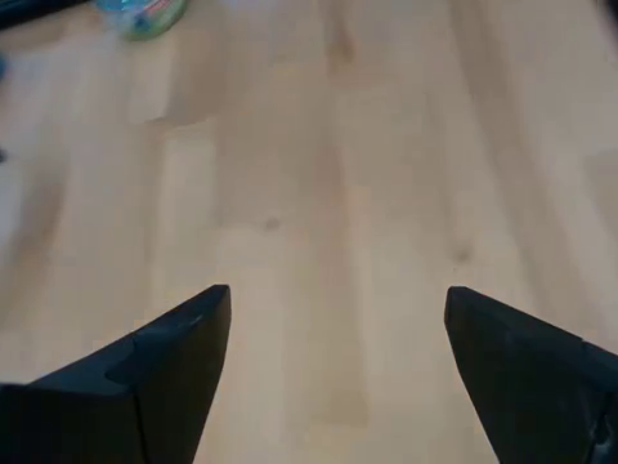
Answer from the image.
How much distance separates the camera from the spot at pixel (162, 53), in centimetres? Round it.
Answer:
approx. 38 centimetres
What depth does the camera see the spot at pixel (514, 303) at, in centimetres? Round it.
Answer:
approx. 23 centimetres
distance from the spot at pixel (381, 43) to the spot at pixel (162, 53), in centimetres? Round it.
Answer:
approx. 20 centimetres
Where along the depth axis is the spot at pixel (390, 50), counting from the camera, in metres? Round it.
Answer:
approx. 0.32 metres
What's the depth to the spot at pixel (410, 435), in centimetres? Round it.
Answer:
approx. 21 centimetres
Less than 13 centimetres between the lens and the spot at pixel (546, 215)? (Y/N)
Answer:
N
